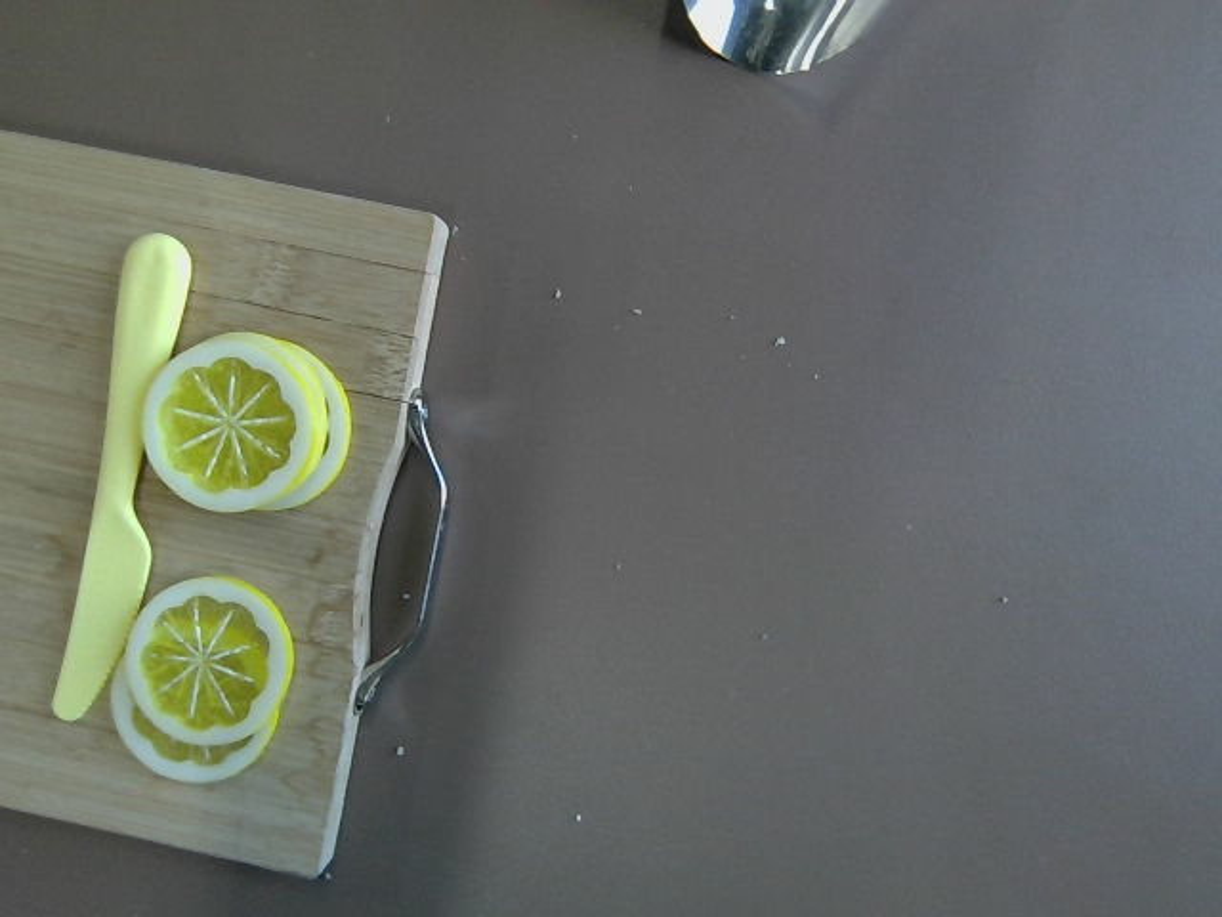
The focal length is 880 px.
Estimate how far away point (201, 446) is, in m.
0.296
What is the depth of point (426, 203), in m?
0.318
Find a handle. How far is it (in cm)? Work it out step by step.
Pixel: (155, 277)
Opposite edges: (118, 498), (162, 236)
Apparent size = sqrt((162 - 118)**2 + (498 - 236)**2) = 266 px
Real size ~ 9.1 cm
Distance from the camera = focal length * real size / apparent size = 880 * 9.1 / 266 = 30.1 cm
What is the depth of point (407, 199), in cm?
31.8
